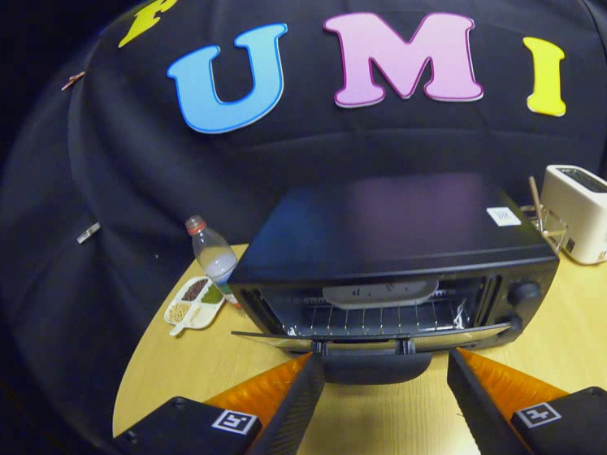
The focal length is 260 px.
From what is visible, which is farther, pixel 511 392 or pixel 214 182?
pixel 214 182

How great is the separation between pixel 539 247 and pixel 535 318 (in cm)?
20.4

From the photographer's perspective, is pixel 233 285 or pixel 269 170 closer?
pixel 233 285

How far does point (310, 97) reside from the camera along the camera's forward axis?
0.590 m

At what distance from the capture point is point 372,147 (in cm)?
62.9

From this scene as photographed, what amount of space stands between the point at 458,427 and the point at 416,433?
0.161ft

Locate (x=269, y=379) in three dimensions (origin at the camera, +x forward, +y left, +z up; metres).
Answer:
(0.113, 0.024, -0.086)

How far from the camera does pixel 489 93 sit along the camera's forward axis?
453mm

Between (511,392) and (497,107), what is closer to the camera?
(511,392)

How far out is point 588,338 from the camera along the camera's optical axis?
0.160 metres

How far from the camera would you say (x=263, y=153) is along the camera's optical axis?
0.701 metres

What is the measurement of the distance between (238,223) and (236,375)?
578 mm

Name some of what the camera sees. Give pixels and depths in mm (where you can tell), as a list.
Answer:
- plastic bottle (212, 253): 352 mm
- white toaster (587, 212): 247 mm
- small wire stand (547, 227)
- oven door (370, 338)
- white divided dish (194, 304): 510 mm
- wooden table (605, 344)

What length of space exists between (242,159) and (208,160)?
11.8cm

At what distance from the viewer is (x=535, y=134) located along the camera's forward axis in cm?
46.5

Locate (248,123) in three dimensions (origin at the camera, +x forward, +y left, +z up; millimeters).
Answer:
(643, 168, 312)

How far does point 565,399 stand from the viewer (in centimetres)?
3.4

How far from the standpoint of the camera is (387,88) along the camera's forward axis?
0.525m
